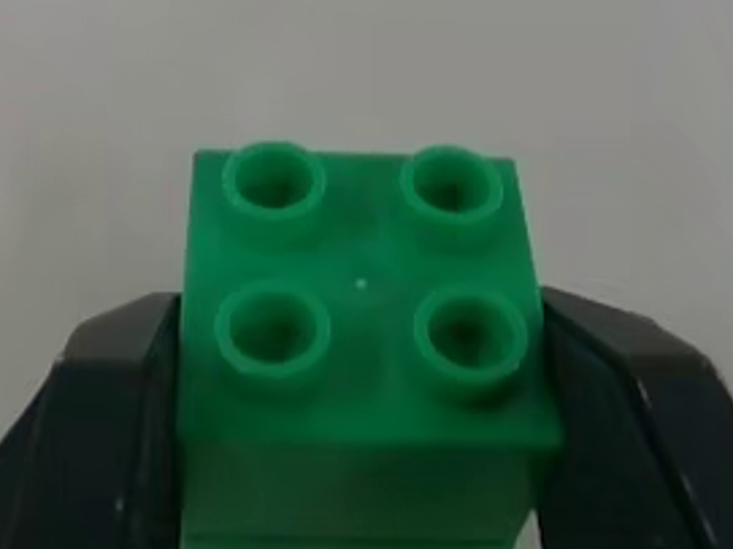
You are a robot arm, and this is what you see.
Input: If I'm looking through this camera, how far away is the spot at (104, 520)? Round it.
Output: It's about 0.06 m away.
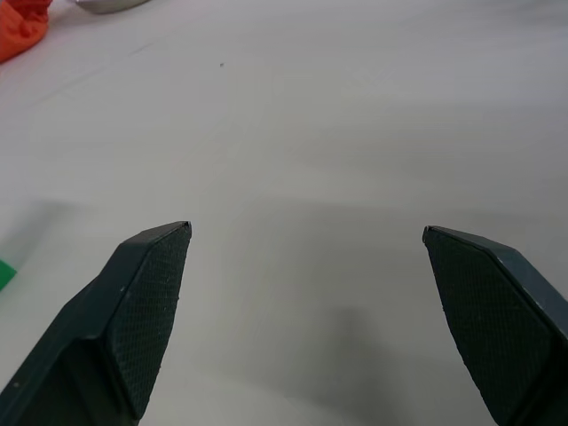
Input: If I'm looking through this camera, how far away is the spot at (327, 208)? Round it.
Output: It's about 0.15 m away.
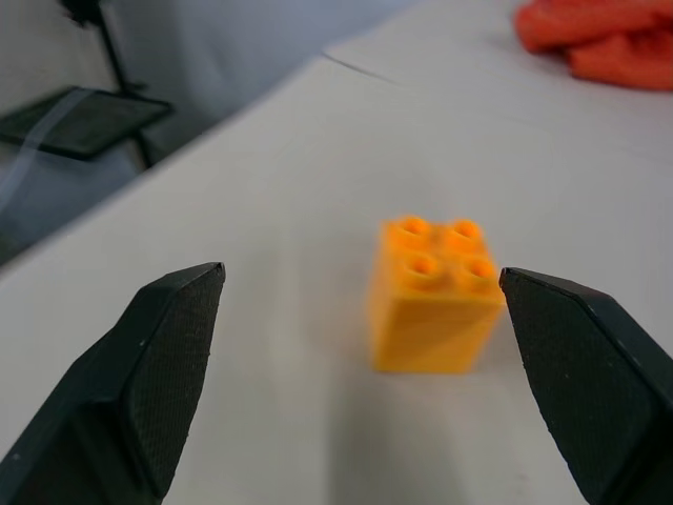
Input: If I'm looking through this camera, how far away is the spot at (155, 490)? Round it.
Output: It's about 0.07 m away.
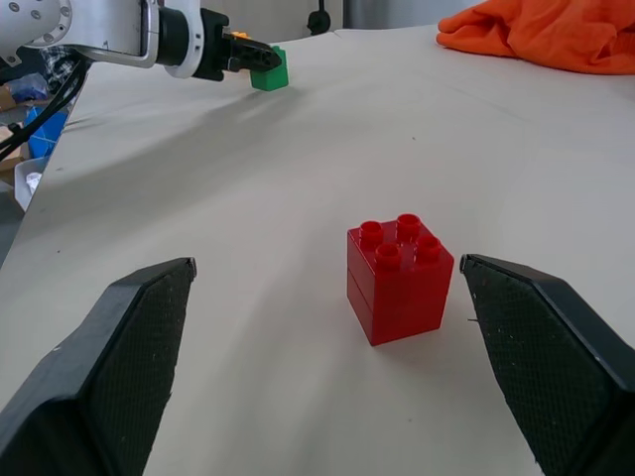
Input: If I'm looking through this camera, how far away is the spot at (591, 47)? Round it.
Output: It's about 0.44 m away.
